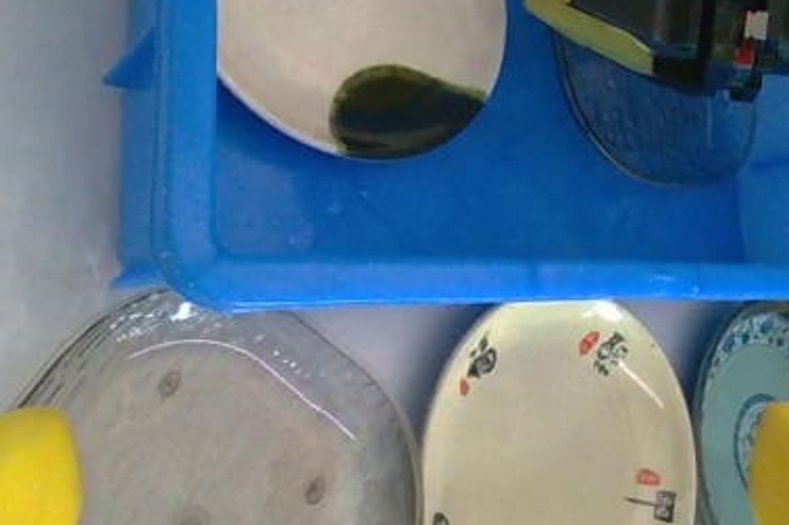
Would the cream plate at (558,455) have to move leftward in the picture to reach its centre? Return JSON.
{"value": "yes"}
After a horizontal flip of this frame, like a selfie preview, where would the blue plate at (777,353) appear: left or right? Return JSON.
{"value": "left"}
Which of the image's two halves, right or left, should you print if you want the cream plate at (558,455) out of the print? Return JSON.
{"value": "left"}
